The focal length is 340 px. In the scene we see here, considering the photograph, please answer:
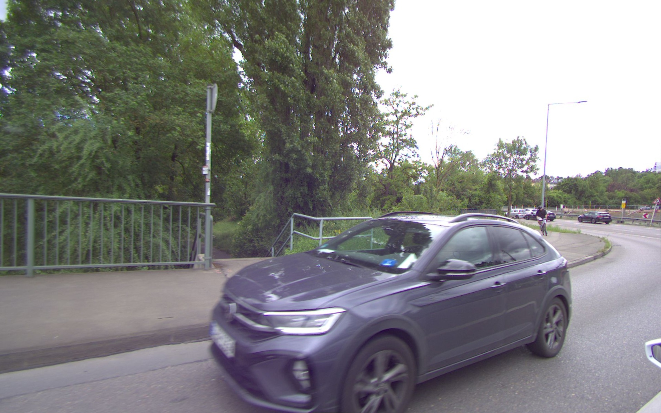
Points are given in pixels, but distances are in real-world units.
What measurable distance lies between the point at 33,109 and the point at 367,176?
1007 cm

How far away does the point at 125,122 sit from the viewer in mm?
7110

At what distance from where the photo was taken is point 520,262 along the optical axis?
3.44 meters

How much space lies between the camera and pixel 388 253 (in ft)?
11.6

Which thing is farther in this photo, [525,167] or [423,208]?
[525,167]

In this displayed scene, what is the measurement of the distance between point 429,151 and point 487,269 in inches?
1076

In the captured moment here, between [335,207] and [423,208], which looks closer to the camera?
[335,207]

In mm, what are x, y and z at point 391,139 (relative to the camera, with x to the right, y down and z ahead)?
(5185, -5907, 30160)

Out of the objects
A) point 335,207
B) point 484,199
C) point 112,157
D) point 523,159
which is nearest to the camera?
point 112,157

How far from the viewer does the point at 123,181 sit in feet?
25.7

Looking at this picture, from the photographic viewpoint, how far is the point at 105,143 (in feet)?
23.8

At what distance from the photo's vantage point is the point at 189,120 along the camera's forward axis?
26.7ft

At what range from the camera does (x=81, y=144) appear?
6784 millimetres

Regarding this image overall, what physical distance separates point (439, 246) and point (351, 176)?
7421 millimetres

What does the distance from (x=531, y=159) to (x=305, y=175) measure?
113ft

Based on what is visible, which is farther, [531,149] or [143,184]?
[531,149]

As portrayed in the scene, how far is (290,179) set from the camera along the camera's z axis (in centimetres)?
1135

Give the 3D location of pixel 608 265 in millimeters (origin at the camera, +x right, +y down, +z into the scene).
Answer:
(8731, 1712, 10723)

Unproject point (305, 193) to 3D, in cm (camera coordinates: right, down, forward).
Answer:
(-98, -53, 1188)

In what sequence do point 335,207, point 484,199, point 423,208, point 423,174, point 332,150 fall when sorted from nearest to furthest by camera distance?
point 332,150, point 335,207, point 423,208, point 484,199, point 423,174

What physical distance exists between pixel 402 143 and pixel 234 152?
61.0ft

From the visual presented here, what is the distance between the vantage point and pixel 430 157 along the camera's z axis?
26185mm

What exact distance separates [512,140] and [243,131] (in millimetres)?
33543
